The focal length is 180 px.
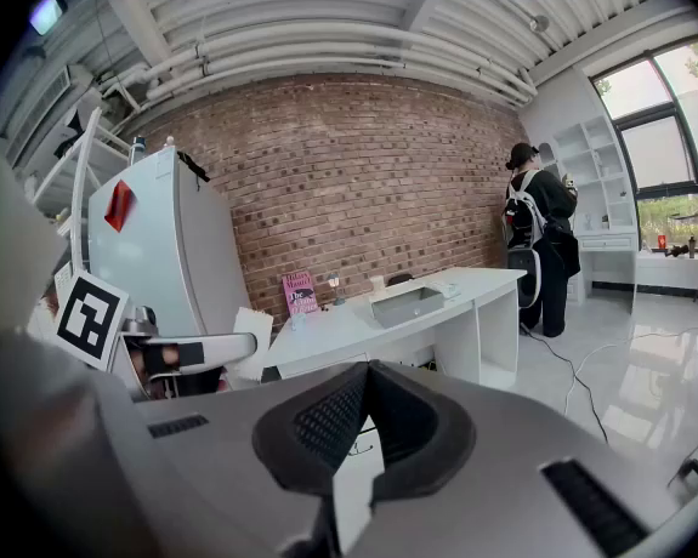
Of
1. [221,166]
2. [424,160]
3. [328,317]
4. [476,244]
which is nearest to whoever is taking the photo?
[328,317]

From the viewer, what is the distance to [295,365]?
54.0 centimetres

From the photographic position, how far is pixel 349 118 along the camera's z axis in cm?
107.4

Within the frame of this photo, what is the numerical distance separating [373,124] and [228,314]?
4.970ft

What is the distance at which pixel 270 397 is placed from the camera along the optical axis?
6.8 cm

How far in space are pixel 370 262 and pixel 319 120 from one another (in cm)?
107.8

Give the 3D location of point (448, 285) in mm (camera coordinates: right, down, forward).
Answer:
(419, 31, 708)

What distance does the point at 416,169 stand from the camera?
1183mm

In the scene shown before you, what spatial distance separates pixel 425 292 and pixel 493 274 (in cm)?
46.6

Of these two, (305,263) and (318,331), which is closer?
(318,331)

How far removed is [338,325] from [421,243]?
87.4 cm

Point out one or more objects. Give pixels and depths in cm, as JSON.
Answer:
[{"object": "box", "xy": [407, 307], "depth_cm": 57.9}]

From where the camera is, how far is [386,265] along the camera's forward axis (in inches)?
47.26

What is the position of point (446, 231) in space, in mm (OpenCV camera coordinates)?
(739, -367, 1259)

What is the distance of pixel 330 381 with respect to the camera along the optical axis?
3.27 inches

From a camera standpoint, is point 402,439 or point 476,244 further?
point 476,244

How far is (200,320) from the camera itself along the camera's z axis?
0.496 m

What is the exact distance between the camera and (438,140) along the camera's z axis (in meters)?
1.194
